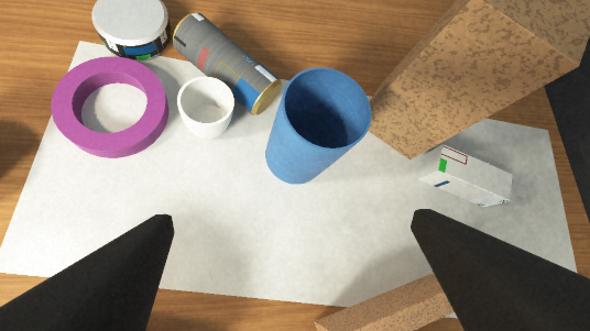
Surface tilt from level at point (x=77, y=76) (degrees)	1
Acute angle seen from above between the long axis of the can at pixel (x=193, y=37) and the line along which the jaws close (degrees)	42
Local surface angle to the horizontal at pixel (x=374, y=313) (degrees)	90
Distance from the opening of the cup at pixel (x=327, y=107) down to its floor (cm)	11.7
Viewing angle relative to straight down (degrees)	23
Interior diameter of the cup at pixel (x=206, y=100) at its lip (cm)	5.2
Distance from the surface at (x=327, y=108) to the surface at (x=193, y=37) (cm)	17.2
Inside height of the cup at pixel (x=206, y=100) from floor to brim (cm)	4.5
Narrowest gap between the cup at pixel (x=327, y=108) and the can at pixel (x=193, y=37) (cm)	2.8
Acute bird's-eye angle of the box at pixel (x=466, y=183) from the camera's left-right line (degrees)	20
